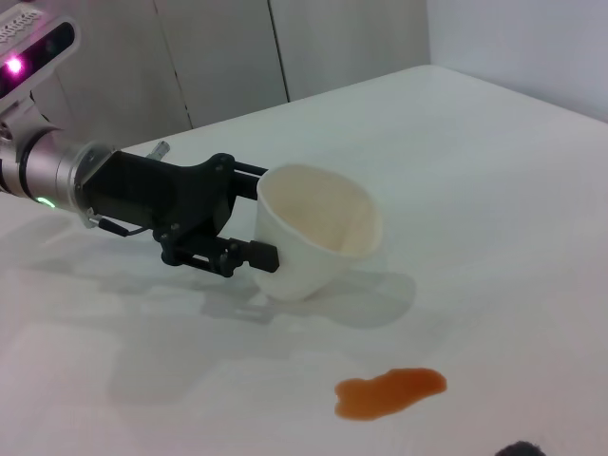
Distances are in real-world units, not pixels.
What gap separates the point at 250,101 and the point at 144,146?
1.226 meters

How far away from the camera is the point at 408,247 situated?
0.451m

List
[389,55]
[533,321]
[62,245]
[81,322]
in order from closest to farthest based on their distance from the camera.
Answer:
[533,321] < [81,322] < [62,245] < [389,55]

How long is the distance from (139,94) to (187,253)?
1.608 meters

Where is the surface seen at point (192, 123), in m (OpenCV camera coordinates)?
(-0.391, -0.353, 1.909)

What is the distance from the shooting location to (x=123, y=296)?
0.450 m

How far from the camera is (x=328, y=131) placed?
2.261 ft

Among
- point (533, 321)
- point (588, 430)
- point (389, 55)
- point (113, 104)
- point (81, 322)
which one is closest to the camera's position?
point (588, 430)

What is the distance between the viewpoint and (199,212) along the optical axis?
1.155ft

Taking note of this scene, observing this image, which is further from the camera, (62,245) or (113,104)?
(113,104)

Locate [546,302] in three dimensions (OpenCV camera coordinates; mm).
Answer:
(152, 47, 373)

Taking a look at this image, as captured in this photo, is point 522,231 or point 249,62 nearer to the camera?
point 522,231

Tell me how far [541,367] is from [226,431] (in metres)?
0.180

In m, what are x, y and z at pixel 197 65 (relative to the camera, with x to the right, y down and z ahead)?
(-0.357, -0.519, 1.822)

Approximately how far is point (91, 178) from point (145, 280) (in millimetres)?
128

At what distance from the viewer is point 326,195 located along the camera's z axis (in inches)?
15.69

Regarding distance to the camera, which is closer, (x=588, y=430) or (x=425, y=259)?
(x=588, y=430)

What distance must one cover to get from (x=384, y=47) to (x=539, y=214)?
1.048 metres

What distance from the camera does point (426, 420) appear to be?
308 millimetres

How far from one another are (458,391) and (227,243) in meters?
0.160

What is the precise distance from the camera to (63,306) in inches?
17.79

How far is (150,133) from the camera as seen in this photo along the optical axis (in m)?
1.918

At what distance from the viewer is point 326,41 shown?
5.259ft
